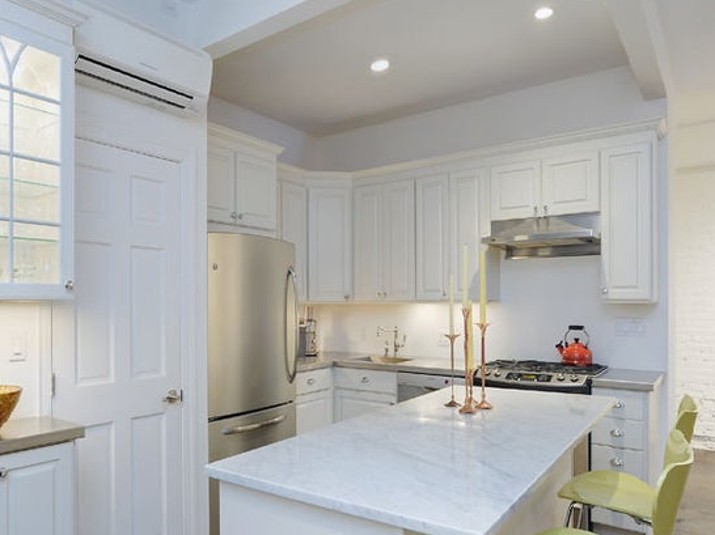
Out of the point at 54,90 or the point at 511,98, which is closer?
the point at 54,90

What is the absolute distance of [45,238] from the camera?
2.07m

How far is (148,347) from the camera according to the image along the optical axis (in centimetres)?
261

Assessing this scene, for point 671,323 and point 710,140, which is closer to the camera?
point 671,323

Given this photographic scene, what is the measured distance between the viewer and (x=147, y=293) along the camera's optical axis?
2.62 meters

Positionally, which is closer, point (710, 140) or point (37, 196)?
point (37, 196)

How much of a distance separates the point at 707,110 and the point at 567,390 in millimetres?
2964

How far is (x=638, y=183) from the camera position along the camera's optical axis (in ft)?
11.8

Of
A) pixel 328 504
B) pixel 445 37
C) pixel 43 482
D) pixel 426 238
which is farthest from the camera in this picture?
pixel 426 238

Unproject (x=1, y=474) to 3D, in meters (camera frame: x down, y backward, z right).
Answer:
(0.70, -1.77, -1.21)

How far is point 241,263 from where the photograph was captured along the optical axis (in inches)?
126

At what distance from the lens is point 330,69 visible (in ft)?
12.7

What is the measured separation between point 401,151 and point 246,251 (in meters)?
2.17

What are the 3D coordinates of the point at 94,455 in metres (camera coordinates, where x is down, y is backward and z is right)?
(0.84, -2.35, -1.17)

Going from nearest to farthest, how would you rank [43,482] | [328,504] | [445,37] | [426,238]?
[328,504] → [43,482] → [445,37] → [426,238]

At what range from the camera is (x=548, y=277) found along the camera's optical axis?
13.8 feet

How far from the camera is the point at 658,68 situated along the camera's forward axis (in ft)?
11.0

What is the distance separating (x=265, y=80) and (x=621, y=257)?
2679 millimetres

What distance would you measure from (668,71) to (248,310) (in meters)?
3.14

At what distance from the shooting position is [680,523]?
3.52m

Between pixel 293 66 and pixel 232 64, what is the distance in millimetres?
408

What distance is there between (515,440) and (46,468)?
1.64m

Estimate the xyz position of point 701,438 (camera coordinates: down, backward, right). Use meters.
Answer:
(1.63, -5.37, 3.25)
